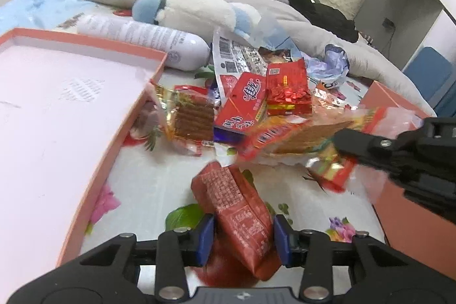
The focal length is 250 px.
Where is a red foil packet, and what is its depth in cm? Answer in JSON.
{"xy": [287, 88], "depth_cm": 29.8}
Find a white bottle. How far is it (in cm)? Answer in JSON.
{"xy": [146, 39], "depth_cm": 29.8}
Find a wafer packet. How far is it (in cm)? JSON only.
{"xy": [192, 114], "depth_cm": 25.0}
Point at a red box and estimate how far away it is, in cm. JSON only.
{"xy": [241, 104], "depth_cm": 29.1}
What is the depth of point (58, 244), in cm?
13.1
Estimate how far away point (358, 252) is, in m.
0.083
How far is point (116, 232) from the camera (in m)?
0.161
